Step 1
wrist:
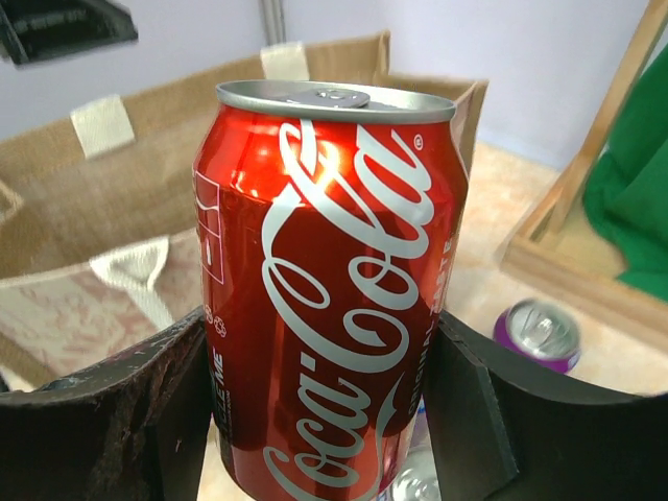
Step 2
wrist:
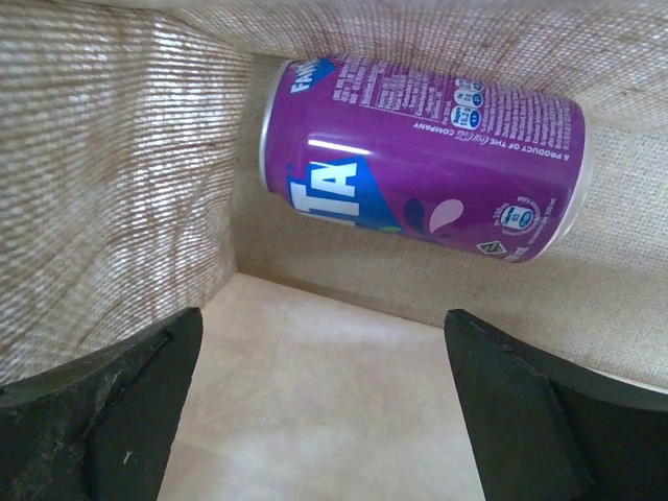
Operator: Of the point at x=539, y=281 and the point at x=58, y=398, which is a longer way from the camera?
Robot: the point at x=539, y=281
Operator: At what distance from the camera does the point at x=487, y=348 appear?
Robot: 0.111 m
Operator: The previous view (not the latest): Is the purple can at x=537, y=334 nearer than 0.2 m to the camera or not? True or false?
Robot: false
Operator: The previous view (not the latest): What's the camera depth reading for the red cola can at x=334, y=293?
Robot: 0.081 m
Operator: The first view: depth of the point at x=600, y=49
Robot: 0.532 m
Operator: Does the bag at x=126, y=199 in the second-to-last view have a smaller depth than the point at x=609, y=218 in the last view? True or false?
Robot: false
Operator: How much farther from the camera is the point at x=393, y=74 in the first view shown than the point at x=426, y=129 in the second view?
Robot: 0.166 m
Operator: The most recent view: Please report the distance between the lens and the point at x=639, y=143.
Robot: 0.179 m
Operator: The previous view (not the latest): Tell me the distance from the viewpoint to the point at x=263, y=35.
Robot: 0.877 m
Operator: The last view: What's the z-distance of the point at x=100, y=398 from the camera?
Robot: 0.082 m
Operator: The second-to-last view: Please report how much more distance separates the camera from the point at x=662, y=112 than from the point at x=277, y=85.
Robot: 0.326 m
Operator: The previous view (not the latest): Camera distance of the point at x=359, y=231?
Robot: 0.075 m
